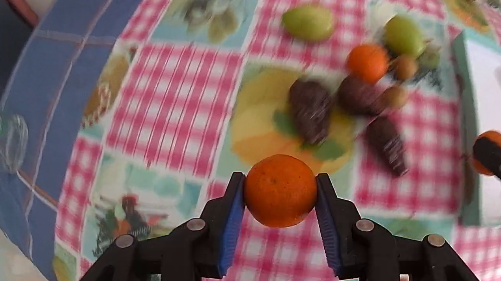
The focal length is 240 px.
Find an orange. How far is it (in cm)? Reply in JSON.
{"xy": [280, 185], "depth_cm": 10.2}
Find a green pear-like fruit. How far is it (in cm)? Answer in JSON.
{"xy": [309, 22], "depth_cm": 21.1}
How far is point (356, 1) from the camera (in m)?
0.26
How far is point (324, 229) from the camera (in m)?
0.09
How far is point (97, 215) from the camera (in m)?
0.17
